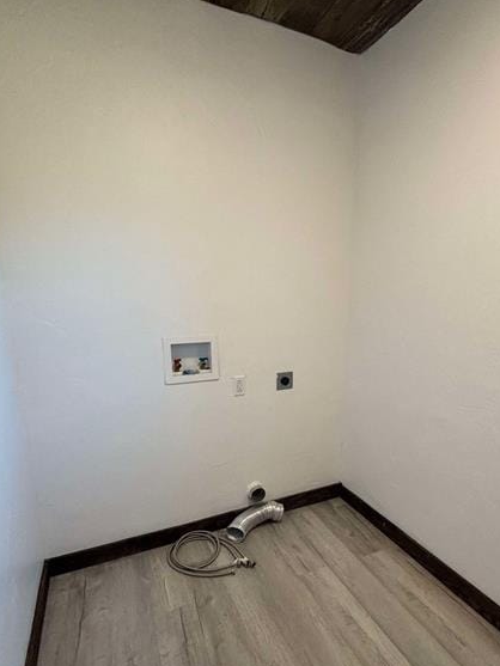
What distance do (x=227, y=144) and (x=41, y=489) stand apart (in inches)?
68.8

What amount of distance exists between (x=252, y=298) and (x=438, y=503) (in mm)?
1309

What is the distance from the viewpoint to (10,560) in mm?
1080

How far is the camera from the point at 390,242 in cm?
174

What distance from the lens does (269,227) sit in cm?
183

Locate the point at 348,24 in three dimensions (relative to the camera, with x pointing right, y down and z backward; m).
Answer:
(0.46, -1.36, -1.74)

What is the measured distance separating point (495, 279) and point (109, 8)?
1.78 m

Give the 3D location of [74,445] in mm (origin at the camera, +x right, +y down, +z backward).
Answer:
(-769, 512, -1568)

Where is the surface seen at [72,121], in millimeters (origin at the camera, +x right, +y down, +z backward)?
(-666, -788, -1511)

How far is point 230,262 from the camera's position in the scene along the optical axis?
1.77 metres

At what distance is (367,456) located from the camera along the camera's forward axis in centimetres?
189

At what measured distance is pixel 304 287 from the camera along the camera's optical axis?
193cm

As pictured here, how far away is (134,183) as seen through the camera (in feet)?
5.24

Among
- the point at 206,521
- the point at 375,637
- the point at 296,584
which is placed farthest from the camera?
the point at 206,521

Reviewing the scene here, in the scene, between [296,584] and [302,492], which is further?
[302,492]

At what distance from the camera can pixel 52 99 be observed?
58.5 inches

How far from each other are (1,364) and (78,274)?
456 millimetres

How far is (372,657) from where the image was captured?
1.10m

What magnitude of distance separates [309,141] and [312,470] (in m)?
1.81

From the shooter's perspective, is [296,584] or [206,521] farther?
[206,521]

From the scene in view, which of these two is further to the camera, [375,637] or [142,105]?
[142,105]

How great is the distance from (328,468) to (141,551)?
115cm

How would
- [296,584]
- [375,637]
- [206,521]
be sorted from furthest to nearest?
[206,521] → [296,584] → [375,637]
